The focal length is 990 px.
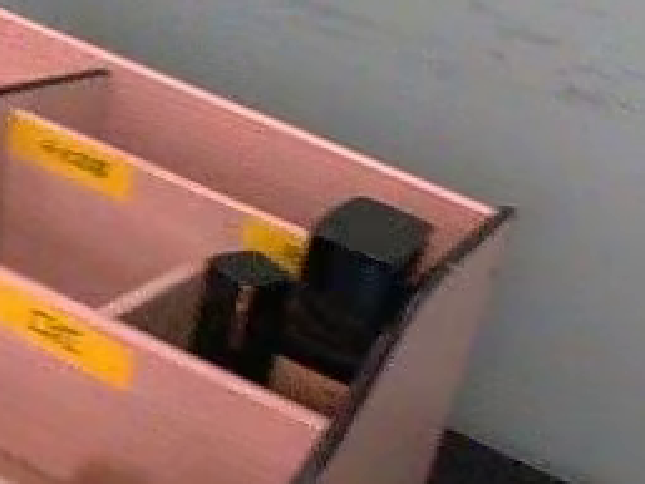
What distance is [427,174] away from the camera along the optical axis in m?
0.44

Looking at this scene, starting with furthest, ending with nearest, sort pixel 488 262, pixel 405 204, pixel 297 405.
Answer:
pixel 405 204 → pixel 488 262 → pixel 297 405

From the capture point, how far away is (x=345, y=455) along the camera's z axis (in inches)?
10.10

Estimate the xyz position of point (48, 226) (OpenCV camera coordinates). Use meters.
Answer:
(-0.093, -0.004, 0.361)

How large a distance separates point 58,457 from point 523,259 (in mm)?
219

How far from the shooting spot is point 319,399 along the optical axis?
0.921ft

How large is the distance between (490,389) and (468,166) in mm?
107

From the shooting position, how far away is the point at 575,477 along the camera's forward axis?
1.482 feet

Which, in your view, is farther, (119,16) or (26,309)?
(119,16)

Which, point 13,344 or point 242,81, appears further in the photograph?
point 242,81

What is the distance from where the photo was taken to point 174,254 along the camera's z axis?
1.114ft

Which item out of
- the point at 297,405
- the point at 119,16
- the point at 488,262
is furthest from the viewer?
the point at 119,16

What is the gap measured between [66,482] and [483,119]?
0.742 feet

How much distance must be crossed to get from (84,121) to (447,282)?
0.17 metres

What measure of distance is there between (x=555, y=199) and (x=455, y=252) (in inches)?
5.43

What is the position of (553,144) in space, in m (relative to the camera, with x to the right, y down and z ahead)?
(0.098, -0.041, 0.413)

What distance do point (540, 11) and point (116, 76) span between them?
16.8cm

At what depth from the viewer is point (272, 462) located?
267 mm

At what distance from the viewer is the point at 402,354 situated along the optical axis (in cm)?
27.1

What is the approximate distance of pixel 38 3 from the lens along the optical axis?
0.52m

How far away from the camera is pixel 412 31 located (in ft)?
1.41

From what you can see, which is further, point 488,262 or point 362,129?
point 362,129

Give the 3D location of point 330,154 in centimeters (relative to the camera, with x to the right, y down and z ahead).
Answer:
(0.4, -3.1, 36.1)
